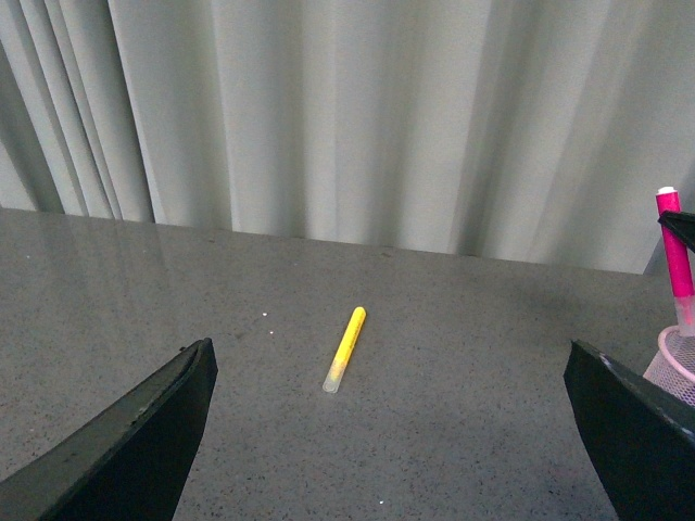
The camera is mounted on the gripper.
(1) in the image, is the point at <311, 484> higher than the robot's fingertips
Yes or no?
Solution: No.
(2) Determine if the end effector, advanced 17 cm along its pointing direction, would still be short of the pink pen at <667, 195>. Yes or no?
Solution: yes
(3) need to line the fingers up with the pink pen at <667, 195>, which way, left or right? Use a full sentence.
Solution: The side of the gripper that the pink pen at <667, 195> is on is the right.
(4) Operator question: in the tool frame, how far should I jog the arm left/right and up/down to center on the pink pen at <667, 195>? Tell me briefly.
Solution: Go 23.0 cm to the right and 4.5 cm down.
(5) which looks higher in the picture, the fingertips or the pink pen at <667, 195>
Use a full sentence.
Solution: In the picture, the pink pen at <667, 195> appears higher than the fingertips.
